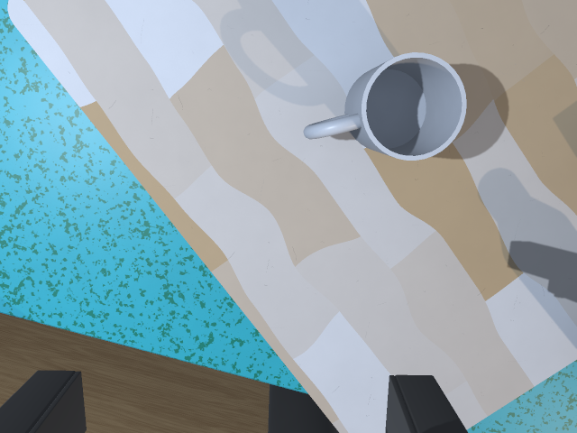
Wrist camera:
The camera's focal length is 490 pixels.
[request] How far is the mug @ [402, 108] from where the picture was taken? Give it in centimeters. Format: JSON
[reply] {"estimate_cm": 38.8}
[request] Would you say the surface at [117, 317] sits under 90 centimeters away from the camera? Format: JSON
[reply] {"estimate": true}
[request] How far would I have to move to get from the mug @ [402, 108] to the surface at [117, 317] in a straight line? Give it in centimeters. Format: JSON
[reply] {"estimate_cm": 29.3}
[request] Work out how far the surface at [287, 170] is from the camera's viewpoint. Give it in centimeters. Format: JSON
[reply] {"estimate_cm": 40.0}
[request] Please report the distance between the lens and the surface at [273, 56]. Give it in centimeters. Format: JSON
[reply] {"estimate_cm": 38.2}
[request] Is the surface at [13, 205] out past 18 centimeters from the camera? Format: JSON
[reply] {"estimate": true}
[request] How distant is the surface at [136, 5] from the surface at [287, 170]? Give it in centimeters. Format: JSON
[reply] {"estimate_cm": 16.9}
[request] What's the distance from my viewpoint to the surface at [196, 210]? Give it in centimeters. Format: JSON
[reply] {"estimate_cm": 40.5}
